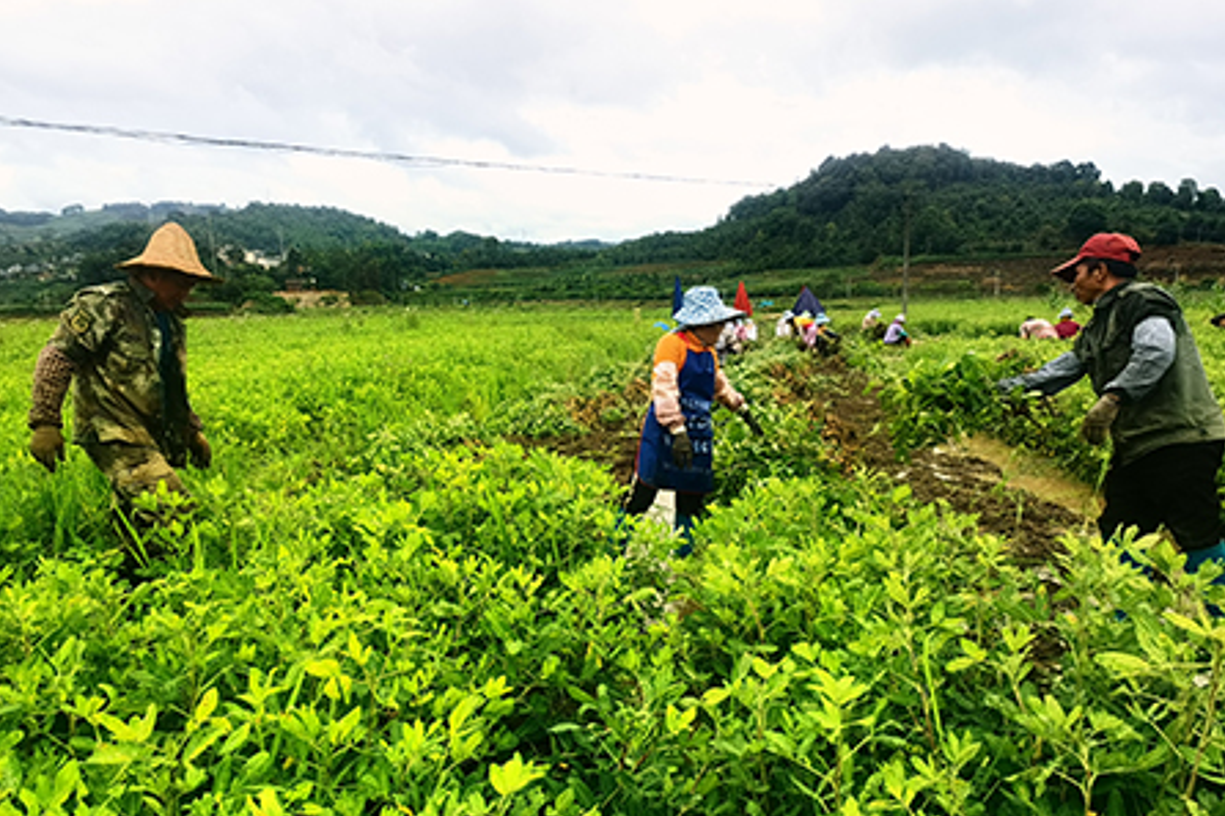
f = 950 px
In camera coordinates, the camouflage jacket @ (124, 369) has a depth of 3.88m.
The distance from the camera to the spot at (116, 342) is 3.86m.
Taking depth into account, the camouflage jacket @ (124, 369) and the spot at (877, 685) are 3.25m apart.
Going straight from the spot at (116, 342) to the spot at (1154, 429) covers 4.11m.
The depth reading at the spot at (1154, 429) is 3.64m.
